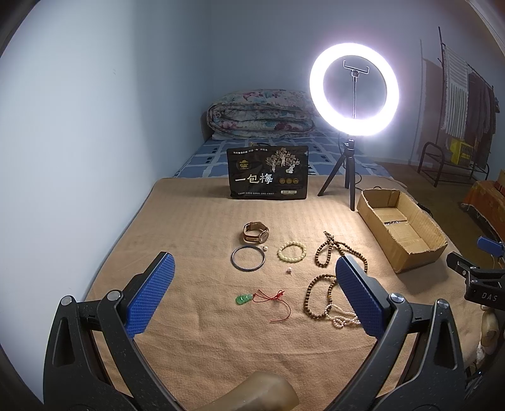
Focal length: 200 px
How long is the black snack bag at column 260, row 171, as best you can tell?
0.235 m
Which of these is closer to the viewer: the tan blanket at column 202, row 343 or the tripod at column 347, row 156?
the tan blanket
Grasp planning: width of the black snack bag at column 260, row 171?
0.158 m
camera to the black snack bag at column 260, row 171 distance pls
0.572 m
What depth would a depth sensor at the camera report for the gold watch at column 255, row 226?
0.471 m
